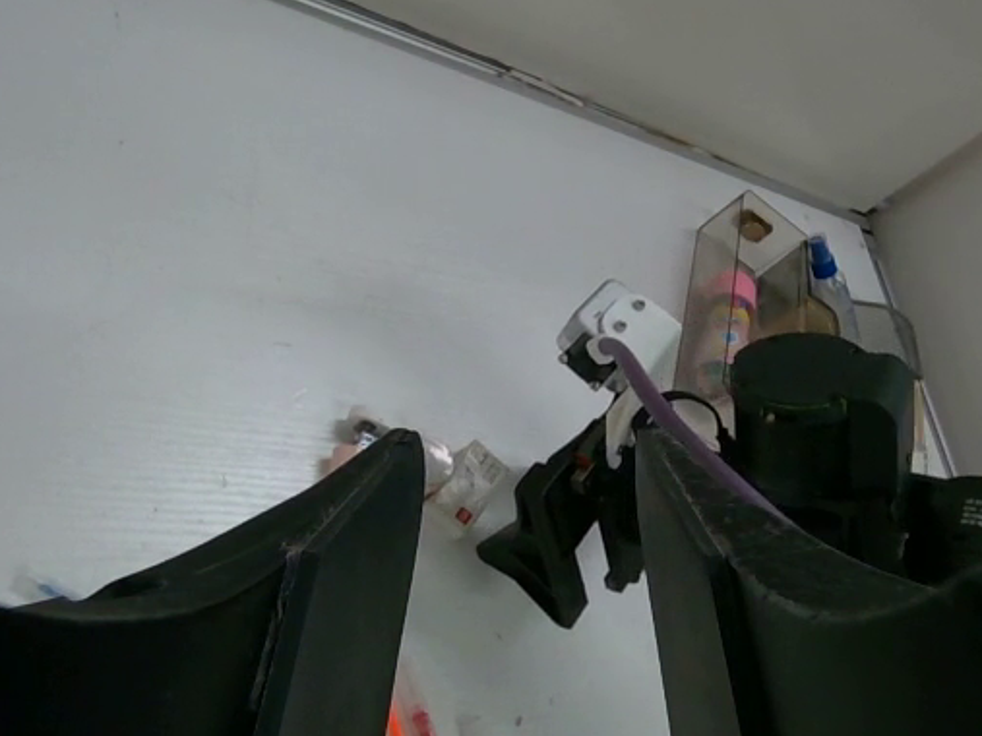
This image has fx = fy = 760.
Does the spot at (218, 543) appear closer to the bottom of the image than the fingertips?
yes
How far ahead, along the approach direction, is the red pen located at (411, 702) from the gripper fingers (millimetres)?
28 mm
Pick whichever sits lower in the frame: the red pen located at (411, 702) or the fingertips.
the red pen located at (411, 702)
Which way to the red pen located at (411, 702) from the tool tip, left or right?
left
